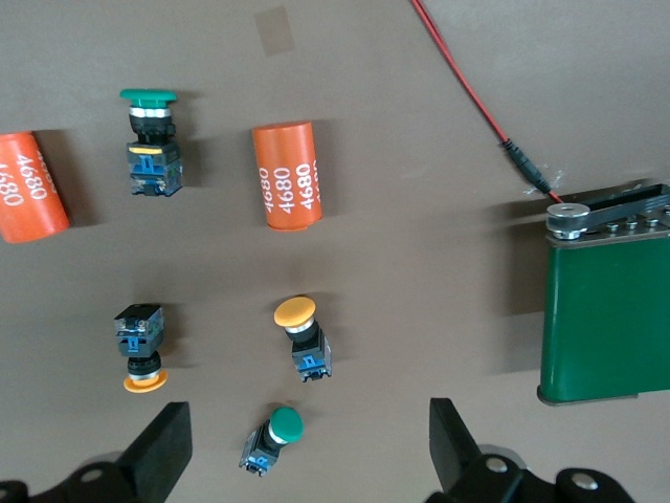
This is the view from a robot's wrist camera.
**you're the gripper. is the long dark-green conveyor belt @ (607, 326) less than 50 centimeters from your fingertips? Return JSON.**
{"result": true}

